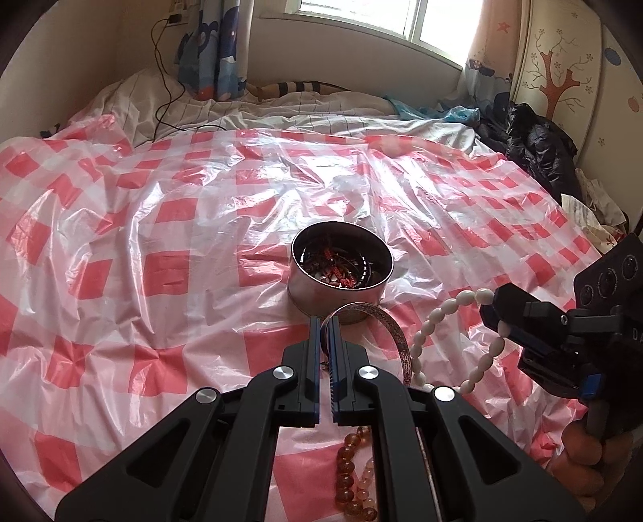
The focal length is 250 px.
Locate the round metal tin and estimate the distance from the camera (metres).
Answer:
(340, 276), 0.244 metres

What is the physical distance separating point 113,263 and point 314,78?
105.8cm

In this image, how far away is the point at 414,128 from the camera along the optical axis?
2.344 feet

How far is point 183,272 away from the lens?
230 millimetres

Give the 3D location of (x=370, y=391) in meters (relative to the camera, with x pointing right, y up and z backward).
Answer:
(0.016, -0.042, -0.071)

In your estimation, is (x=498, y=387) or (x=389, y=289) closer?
(x=498, y=387)

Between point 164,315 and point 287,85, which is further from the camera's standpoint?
point 287,85

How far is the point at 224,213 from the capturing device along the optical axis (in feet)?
0.999

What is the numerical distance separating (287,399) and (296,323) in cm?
14.8

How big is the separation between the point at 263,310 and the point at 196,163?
0.350 metres

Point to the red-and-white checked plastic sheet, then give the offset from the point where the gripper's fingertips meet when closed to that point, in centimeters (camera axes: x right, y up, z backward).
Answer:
(160, 224), offset (-20.0, 8.2, -13.3)

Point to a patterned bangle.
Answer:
(396, 333)

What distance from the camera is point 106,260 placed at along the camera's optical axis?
0.701 ft

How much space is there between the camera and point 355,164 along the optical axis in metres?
0.483

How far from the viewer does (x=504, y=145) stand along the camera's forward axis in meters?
0.740

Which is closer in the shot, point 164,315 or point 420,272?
point 164,315

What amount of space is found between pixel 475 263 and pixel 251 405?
1.135 feet

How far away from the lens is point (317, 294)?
0.205m

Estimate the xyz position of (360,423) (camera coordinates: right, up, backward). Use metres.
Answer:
(0.013, -0.051, -0.065)

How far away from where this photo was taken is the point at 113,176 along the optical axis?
1.013 feet
